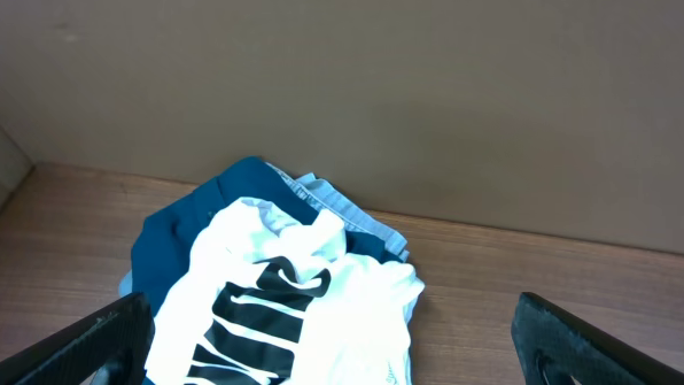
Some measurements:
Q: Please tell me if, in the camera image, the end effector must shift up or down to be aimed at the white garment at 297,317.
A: Down.
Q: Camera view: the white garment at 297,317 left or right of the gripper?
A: Left.
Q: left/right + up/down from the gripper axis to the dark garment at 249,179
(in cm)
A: Left by 9.7 centimetres, then down by 11.4 centimetres.
